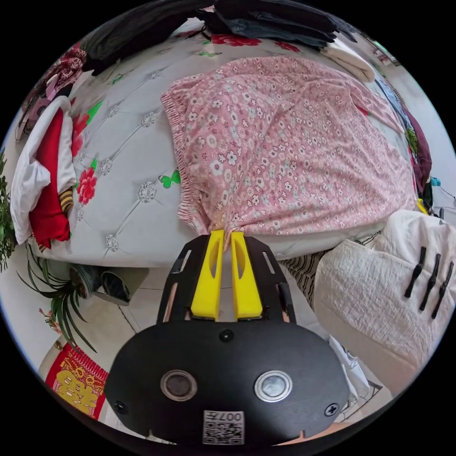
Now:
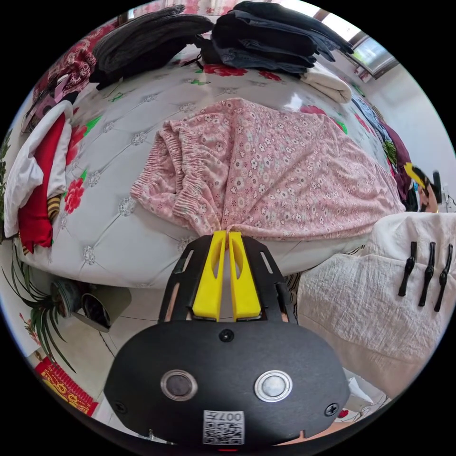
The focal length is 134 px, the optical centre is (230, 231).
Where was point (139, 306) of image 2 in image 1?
[157, 277]
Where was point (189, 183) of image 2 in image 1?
moved
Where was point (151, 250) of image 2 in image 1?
[175, 234]
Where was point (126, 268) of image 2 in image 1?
[151, 252]
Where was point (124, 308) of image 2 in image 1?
[142, 280]
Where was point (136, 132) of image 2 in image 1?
[145, 113]
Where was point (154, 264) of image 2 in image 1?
[178, 247]
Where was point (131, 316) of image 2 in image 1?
[149, 287]
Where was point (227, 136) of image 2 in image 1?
moved
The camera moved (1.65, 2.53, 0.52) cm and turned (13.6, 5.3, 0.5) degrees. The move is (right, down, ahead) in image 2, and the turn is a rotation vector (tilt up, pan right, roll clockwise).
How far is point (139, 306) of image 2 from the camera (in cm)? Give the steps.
Same point in image 1: (157, 277)
Lens distortion: too large to triangulate
Depth by eye ≈ 101.4 cm
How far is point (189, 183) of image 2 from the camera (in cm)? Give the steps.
Same point in image 1: it moved, so can't triangulate
Depth by eye ≈ 18.0 cm
